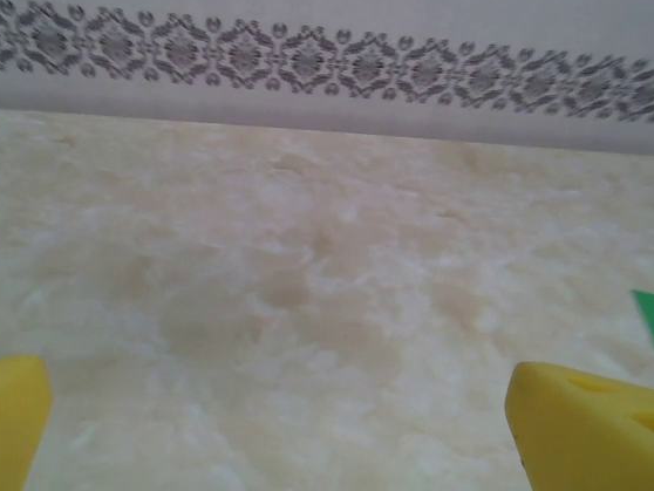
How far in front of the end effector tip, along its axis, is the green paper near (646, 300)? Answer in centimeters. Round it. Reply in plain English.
Along where the gripper points, the separation between its tips and the green paper near (646, 300) is 24 centimeters.
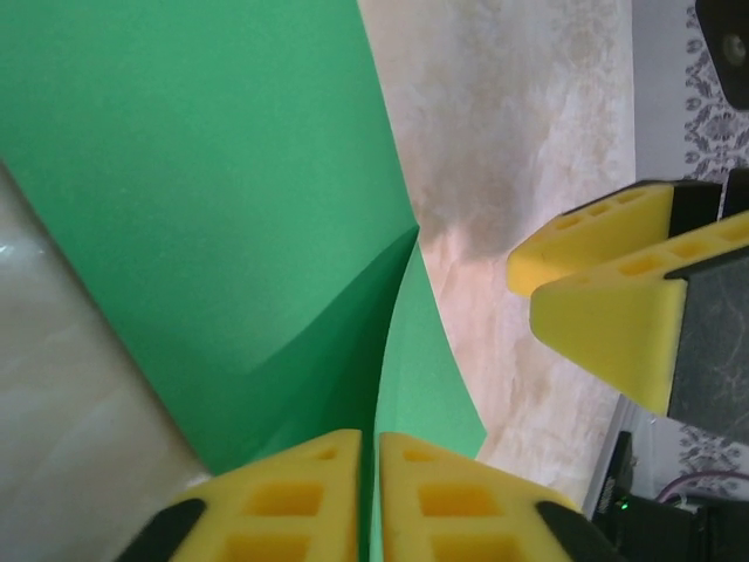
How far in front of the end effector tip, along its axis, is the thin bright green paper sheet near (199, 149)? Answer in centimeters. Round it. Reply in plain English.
Along where the gripper points, the separation between its tips and the thin bright green paper sheet near (199, 149) is 2 centimeters.
